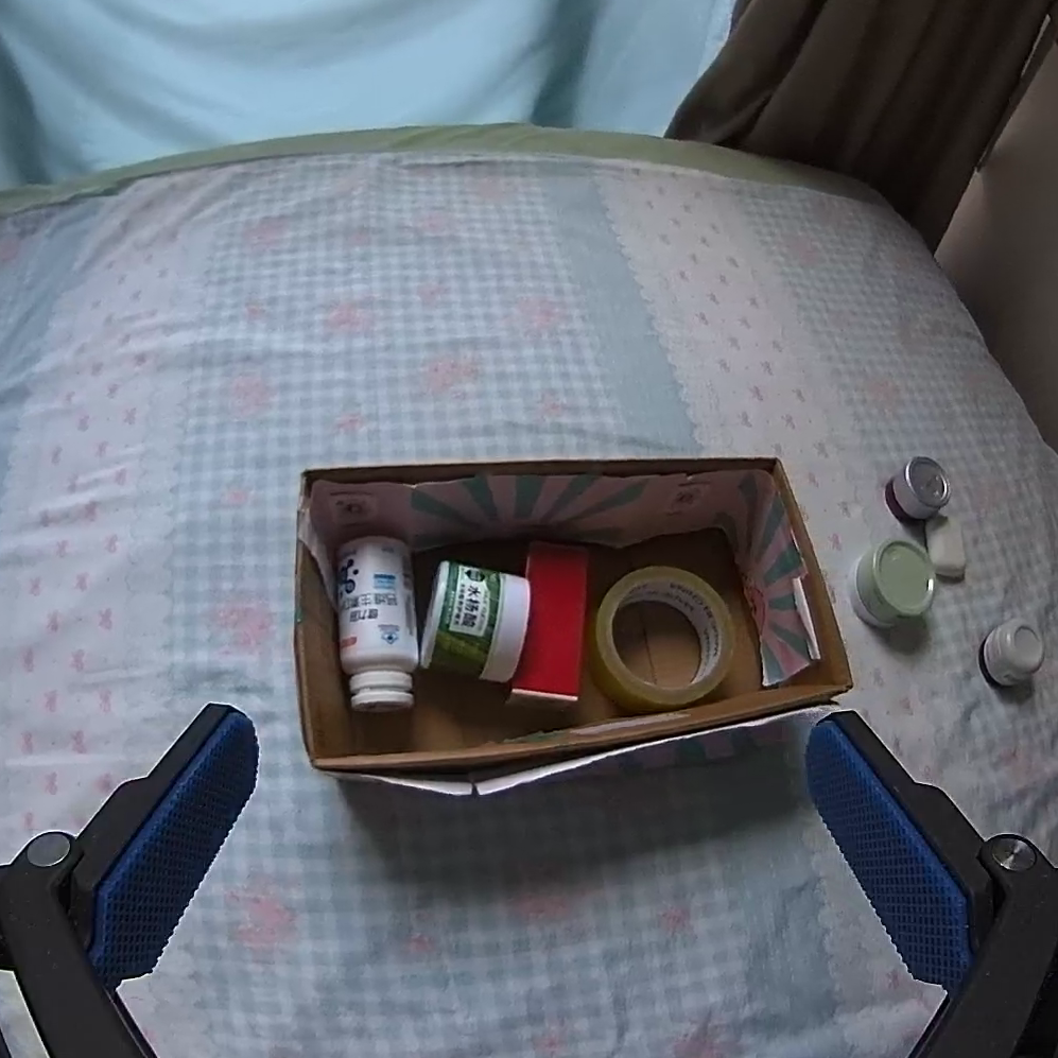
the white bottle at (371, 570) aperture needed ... 48 millimetres
